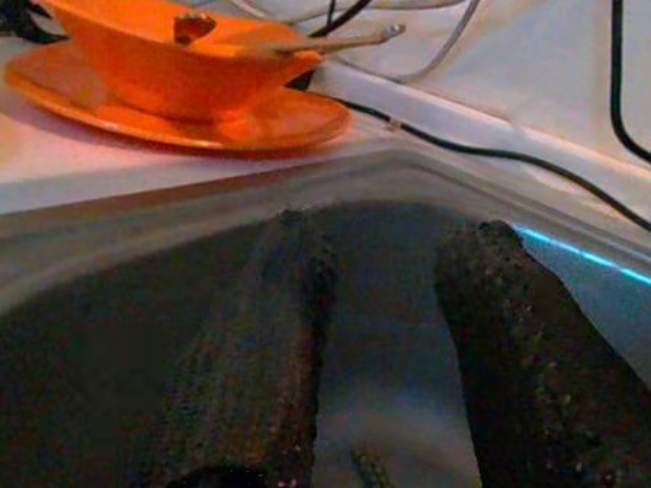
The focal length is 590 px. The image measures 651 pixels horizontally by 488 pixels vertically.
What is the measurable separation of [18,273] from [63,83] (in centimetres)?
21.2

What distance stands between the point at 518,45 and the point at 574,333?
1.353 ft

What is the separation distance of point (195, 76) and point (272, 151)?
0.066m

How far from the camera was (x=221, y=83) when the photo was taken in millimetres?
339

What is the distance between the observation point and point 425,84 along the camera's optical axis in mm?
488

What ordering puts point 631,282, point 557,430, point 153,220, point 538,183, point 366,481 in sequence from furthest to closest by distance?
1. point 538,183
2. point 366,481
3. point 631,282
4. point 153,220
5. point 557,430

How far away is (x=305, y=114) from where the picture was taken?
41.1cm

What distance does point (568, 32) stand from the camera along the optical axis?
1.328 feet

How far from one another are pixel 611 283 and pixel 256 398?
12.87 inches

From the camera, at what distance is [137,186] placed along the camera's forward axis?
0.281 m

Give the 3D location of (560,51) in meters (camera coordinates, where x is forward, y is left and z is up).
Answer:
(0.413, -0.173, 0.142)

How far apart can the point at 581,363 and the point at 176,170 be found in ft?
0.892

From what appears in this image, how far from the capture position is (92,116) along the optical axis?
12.34 inches

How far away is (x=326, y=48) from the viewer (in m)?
0.328

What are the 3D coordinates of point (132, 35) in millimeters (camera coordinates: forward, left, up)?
(302, 101, 110)

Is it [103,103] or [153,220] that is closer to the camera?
[153,220]

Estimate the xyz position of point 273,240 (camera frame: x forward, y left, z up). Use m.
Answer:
(0.092, 0.008, 0.001)

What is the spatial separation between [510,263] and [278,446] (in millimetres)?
42

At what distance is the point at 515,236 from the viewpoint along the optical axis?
9.1 centimetres

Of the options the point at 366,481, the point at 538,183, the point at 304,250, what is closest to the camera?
the point at 304,250

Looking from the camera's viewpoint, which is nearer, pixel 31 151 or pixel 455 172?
pixel 31 151

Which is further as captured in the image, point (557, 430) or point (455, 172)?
point (455, 172)

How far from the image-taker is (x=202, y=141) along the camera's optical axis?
0.325 meters
